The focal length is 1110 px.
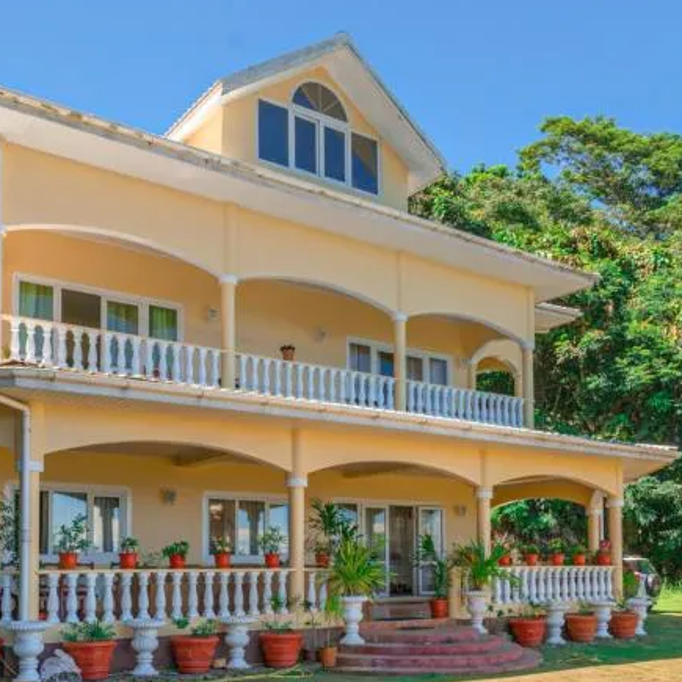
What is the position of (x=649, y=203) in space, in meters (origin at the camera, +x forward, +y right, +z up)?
(48.93, 13.42, 6.00)

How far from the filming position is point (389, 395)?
1878 cm

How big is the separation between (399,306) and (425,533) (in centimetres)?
517

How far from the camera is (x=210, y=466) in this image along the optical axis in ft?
60.0

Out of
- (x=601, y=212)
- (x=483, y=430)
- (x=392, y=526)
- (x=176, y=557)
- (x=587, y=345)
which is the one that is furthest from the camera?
(x=601, y=212)

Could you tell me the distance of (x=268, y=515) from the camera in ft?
63.9

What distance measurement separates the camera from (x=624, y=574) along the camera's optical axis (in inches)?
853

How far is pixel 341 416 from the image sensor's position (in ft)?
51.8

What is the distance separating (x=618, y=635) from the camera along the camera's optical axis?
19.9 meters

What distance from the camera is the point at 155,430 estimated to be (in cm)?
1434

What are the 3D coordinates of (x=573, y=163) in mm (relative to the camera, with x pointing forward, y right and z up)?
(49847, 10290, 7862)

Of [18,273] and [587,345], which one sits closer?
[18,273]

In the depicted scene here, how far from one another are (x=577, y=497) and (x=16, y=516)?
41.5 feet

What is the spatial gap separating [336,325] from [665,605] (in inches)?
513

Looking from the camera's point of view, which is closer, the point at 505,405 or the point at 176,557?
the point at 176,557

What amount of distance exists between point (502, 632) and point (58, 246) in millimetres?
9437

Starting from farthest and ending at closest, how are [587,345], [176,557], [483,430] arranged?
[587,345] > [483,430] > [176,557]

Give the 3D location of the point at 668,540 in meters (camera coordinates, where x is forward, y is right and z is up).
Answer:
(31.28, 9.13, -5.55)

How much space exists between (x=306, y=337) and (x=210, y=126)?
4.34 meters

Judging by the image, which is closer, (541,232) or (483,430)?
(483,430)

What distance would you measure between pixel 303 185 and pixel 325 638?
6.62 metres

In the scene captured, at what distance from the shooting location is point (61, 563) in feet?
45.9

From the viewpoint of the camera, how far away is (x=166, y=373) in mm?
15950
